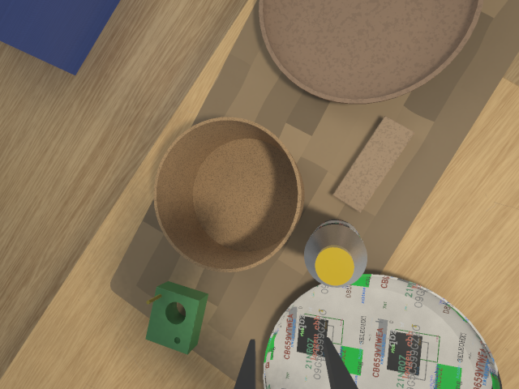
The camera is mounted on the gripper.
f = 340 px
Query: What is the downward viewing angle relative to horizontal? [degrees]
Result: Approximately 77°
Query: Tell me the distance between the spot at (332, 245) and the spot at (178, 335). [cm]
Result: Approximately 25.9 cm
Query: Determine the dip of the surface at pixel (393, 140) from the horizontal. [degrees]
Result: Approximately 0°
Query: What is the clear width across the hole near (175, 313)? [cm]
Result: Approximately 2.8 cm
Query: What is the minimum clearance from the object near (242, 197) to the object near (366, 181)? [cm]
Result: Approximately 3.3 cm
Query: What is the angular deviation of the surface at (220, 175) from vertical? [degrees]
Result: Approximately 90°
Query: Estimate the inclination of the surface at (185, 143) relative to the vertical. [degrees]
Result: Approximately 3°
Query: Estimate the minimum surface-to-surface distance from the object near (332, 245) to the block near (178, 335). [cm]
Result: Approximately 15.2 cm
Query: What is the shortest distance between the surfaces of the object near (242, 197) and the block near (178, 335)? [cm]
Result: Approximately 6.2 cm
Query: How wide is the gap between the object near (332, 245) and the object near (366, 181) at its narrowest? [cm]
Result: Approximately 1.7 cm
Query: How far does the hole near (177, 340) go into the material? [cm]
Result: Approximately 0.5 cm
